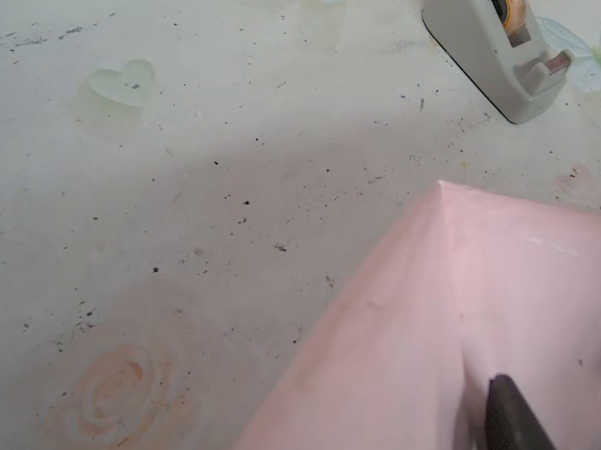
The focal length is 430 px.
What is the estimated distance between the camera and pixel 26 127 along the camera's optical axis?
10.51 inches

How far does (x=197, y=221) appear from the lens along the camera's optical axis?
0.251 meters

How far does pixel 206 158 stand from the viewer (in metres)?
0.265

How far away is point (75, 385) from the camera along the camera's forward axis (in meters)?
0.222

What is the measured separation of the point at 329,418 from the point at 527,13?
1.002 feet

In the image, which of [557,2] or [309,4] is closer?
[309,4]

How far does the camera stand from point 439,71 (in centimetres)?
30.1

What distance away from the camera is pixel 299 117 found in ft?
0.912

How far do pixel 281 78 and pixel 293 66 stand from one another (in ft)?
0.042

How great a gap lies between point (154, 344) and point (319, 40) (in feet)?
0.663

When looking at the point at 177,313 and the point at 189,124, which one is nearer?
the point at 177,313

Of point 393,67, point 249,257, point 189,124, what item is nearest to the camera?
point 249,257

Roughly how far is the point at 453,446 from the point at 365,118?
226 mm

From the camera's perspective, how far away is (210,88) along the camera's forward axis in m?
0.283

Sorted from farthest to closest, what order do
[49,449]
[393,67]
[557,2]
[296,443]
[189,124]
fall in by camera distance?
[557,2] > [393,67] > [189,124] > [49,449] > [296,443]

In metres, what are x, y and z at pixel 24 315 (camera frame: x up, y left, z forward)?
(-0.034, 0.114, 0.232)

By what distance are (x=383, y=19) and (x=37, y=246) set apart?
0.249m

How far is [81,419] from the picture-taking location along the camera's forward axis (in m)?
0.217

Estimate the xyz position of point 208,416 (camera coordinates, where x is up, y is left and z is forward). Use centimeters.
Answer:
(-7.6, 3.6, 21.7)

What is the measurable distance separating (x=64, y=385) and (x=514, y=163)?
10.34 inches

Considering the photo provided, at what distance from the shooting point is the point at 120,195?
0.254 meters

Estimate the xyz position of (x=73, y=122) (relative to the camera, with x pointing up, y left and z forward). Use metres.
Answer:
(0.054, 0.118, 0.270)

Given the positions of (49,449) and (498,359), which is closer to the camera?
(498,359)
